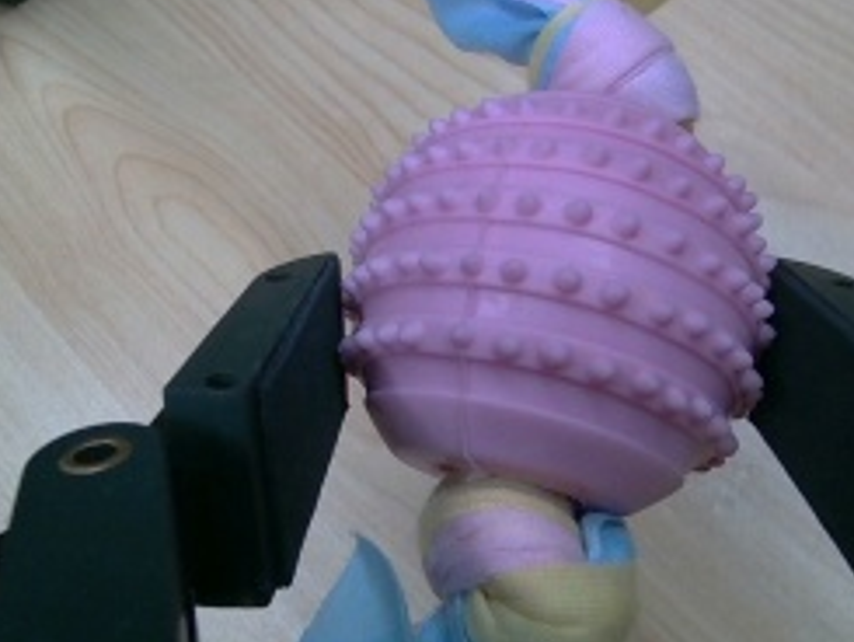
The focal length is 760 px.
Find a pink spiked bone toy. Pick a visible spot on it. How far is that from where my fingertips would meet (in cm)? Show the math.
Where the fingertips would meet: pixel (550, 329), depth ≈ 11.2 cm
Pink spiked bone toy: pixel (555, 284), depth ≈ 7.7 cm
Ahead = object depth - fingertip depth = 7.7 - 11.2 = -3.5 cm
Right of the fingertips ≈ -0.2 cm
Down from the fingertips ≈ -0.7 cm
Straight-line distance = √(ahead² + right² + down²) = √((-3.5)² + (-0.2)² + (-0.7)²) = 3.6 cm
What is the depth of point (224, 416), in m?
0.069
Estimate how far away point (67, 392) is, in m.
0.208
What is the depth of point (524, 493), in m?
0.079
